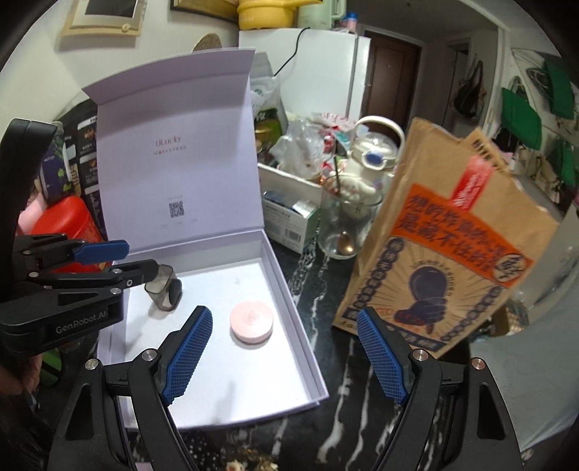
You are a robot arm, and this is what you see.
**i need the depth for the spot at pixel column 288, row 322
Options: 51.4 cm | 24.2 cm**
24.2 cm

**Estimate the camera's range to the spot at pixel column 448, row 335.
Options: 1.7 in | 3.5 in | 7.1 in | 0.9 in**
7.1 in

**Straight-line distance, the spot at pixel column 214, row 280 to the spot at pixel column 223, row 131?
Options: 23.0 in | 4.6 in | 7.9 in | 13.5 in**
7.9 in

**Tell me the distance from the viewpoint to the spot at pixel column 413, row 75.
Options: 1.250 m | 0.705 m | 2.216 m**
2.216 m

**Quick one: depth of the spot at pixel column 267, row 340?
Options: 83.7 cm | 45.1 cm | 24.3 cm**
24.3 cm

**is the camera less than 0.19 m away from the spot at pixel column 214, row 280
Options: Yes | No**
No

